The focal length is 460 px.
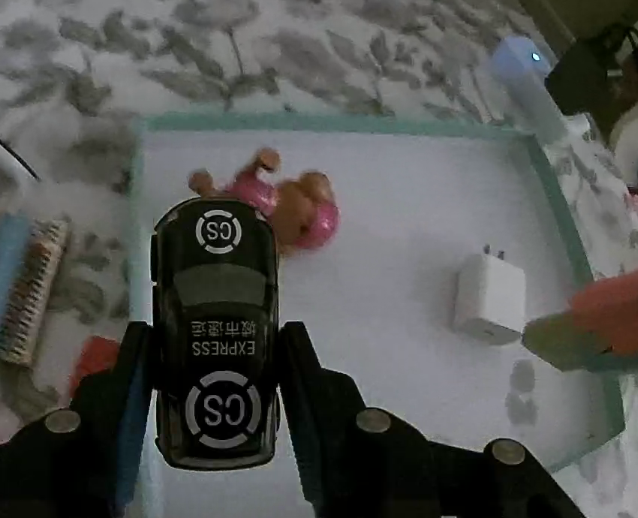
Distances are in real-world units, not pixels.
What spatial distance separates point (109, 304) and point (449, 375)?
190 mm

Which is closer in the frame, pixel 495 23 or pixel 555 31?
pixel 495 23

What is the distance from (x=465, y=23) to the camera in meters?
0.42

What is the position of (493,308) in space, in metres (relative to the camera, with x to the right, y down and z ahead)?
(0.100, 0.029, 0.249)

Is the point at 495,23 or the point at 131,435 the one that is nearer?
the point at 131,435

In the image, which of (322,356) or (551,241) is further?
(551,241)

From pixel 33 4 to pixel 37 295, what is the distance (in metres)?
0.26

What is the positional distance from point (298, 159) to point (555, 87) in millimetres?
262

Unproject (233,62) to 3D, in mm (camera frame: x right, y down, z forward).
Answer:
(-57, -140, 304)

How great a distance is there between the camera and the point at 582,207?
360 mm

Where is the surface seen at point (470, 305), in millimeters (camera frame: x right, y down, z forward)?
(87, 27, 251)

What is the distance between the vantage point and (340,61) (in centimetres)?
33.6

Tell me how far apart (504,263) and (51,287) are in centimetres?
25.1

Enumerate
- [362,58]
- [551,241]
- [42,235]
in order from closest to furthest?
[42,235] → [551,241] → [362,58]

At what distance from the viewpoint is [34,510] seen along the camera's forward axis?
0.05 m

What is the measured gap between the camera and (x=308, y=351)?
107mm

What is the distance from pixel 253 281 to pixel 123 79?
0.23 meters

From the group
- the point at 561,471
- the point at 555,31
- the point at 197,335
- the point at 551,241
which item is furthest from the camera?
the point at 555,31

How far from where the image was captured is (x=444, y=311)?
269 mm

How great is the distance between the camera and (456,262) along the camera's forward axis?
28.7cm

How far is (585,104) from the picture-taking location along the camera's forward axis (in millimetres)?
348

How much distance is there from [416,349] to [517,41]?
1.062ft

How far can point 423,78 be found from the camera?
35.7 cm
